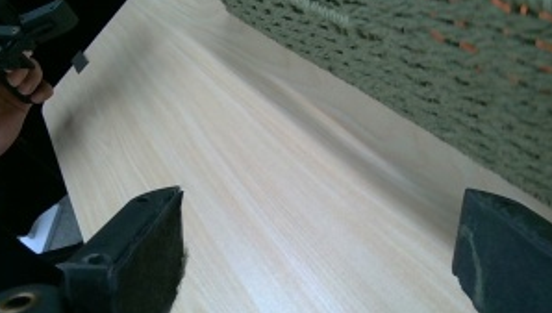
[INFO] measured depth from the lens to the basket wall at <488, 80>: 13.6 centimeters.
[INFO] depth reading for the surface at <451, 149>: 21.6 centimeters.
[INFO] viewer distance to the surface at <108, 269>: 6.3 centimeters.
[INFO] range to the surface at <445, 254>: 19.2 centimeters.
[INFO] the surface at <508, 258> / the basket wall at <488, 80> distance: 7.8 centimeters.
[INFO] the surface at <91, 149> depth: 43.8 centimeters.
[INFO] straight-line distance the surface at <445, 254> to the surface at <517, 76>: 10.1 centimeters.
